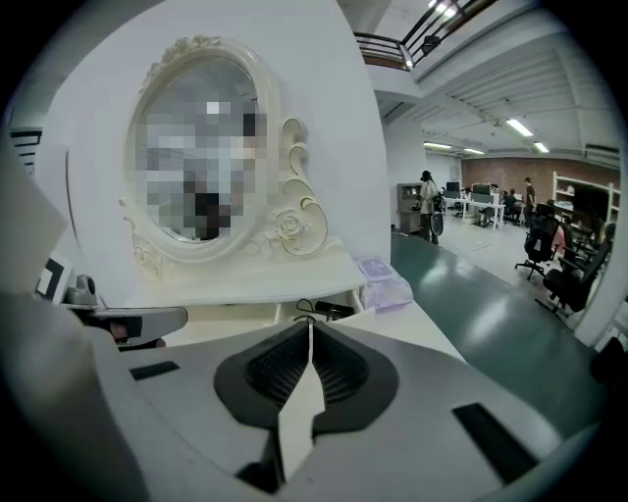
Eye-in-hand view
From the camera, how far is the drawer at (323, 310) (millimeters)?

About 280 millimeters from the camera.

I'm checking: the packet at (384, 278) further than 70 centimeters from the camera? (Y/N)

N

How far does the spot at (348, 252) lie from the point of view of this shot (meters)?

I'd estimate 0.391 meters.

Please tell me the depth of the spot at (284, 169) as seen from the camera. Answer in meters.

The camera is 0.289 meters from the spot at (284, 169).

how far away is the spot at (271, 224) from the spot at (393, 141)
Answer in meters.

3.423 meters or so.

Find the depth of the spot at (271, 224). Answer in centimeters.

Around 33.2 centimeters.

